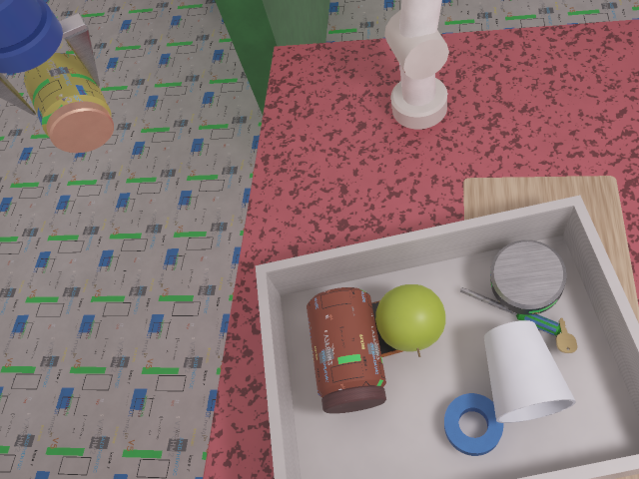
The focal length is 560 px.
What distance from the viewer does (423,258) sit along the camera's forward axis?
0.71m

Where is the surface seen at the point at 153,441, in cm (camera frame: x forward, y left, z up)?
(136.1, 39.1, -47.7)

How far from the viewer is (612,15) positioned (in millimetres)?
1739

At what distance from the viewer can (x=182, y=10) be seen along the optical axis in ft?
7.03

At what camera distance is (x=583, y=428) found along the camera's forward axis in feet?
1.96

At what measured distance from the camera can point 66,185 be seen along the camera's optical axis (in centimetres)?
181.7

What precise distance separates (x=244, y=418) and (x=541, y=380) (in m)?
0.35

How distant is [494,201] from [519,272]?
0.15 meters

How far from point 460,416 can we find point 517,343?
0.369 ft

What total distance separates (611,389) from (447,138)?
1.336 feet

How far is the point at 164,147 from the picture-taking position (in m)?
1.82

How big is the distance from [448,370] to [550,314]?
0.465 ft

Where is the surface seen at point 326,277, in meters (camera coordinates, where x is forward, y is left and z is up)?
(0.722, -0.010, -0.049)

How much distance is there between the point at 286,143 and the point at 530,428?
0.53 m

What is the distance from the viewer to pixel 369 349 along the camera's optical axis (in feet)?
2.03

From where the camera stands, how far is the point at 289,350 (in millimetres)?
709

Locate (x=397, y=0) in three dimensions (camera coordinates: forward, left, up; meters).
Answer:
(1.956, -0.274, 0.835)

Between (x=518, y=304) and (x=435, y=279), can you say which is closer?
(x=518, y=304)

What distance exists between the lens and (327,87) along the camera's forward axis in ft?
3.02
